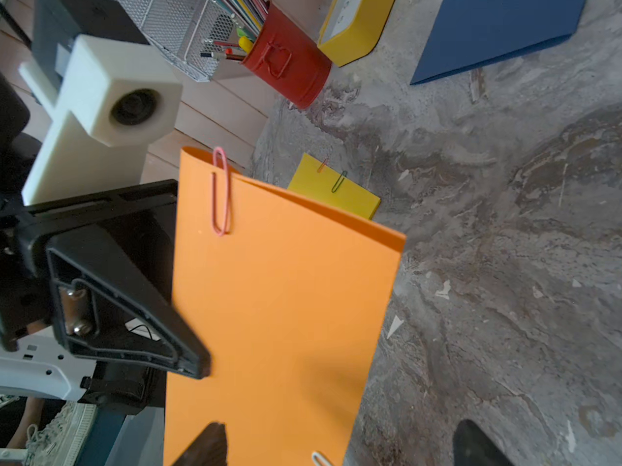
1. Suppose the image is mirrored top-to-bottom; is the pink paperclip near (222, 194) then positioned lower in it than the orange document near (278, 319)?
yes
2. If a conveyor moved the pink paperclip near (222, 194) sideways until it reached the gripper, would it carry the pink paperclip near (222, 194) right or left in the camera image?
right
